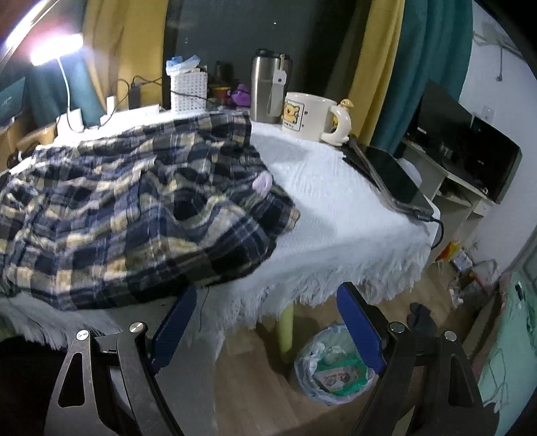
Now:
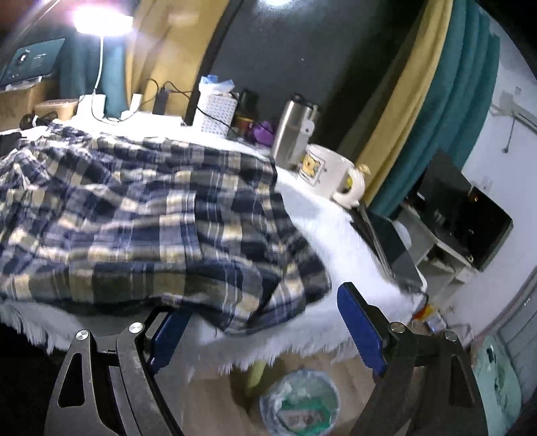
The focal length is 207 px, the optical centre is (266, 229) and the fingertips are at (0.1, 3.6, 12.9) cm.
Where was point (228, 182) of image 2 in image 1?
[186, 140]
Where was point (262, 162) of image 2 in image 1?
[233, 116]
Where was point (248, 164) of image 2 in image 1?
[219, 120]
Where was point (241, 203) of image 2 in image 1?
[196, 154]
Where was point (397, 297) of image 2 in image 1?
[405, 226]
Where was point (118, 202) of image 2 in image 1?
[94, 186]
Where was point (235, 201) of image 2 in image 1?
[191, 153]
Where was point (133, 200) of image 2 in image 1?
[106, 181]
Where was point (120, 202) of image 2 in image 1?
[96, 186]
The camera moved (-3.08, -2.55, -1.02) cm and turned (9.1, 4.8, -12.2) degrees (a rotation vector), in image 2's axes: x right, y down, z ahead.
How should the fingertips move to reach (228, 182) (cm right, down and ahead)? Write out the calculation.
In image 1: (186, 140)
Lens distortion: too large to triangulate
Depth ≈ 21.1 cm
Right of the camera ≈ -4.0 cm
Down from the camera ≈ -4.9 cm
Offset = (right, down, depth) − fingertips = (-4.0, -4.9, 21.1) − (0.1, 3.6, 12.9) = (-4.1, -8.5, 8.2) cm
Is that point where the fingertips would close? no
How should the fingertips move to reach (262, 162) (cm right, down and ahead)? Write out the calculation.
In image 1: (233, 116)
Lens distortion: large, but it has little effect on this depth
With the camera's turn undone = (233, 116) rotated by (-9.1, -4.8, 12.2) degrees = (238, 149)
Parallax in x = 238 − 262 = -24 px
Pixels from centre = 238 − 266 = -28 px
Depth = (focal length × move right − pixels from centre × move ahead) / parallax = (207 × (-3.08) − (-28) × (-1.02)) / (-24) = (-637.56 − 28.56) / (-24) = -666.12 / (-24) = 27.8 cm
Right of the camera ≈ -0.6 cm
Down from the camera ≈ -9.4 cm
Offset = (right, down, depth) − fingertips = (-0.6, -9.4, 27.8) − (0.1, 3.6, 12.9) = (-0.7, -13.0, 14.9) cm
Is that point where the fingertips would close? no
